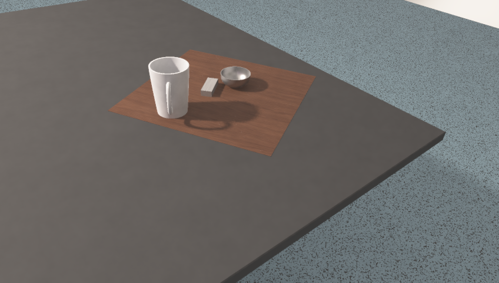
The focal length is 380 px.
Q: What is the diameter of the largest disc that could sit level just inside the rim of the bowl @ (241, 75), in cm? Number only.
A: 8.5
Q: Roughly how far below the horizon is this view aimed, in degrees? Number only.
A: 37
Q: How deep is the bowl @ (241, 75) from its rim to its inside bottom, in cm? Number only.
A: 3.7
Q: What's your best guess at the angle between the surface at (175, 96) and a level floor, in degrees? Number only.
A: 85
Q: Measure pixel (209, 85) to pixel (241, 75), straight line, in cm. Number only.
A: 12.0
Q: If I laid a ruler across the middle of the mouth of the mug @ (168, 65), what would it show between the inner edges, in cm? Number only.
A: 9.1
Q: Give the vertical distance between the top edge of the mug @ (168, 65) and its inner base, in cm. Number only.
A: 12.4
